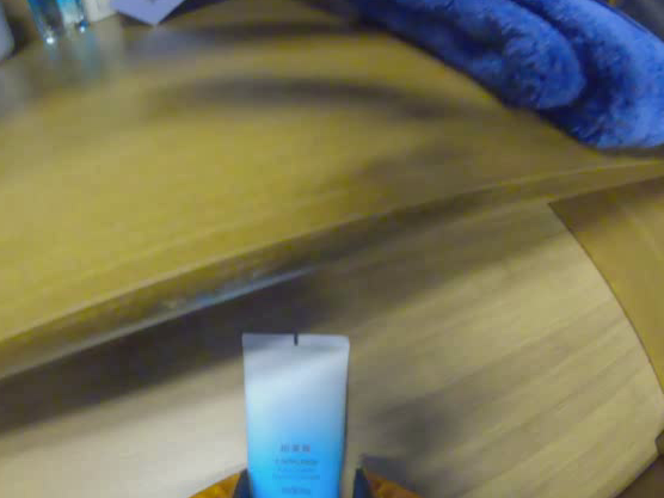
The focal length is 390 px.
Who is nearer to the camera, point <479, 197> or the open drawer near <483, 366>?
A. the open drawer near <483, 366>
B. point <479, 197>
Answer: B.
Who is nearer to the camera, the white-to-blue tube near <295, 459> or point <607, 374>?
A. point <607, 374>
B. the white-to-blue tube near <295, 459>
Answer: B.
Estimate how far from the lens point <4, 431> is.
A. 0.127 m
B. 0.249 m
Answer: A.
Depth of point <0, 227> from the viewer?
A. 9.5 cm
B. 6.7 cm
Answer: B.
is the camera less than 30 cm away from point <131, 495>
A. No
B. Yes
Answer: B.
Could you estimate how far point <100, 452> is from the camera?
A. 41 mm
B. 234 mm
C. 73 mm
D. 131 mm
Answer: D.
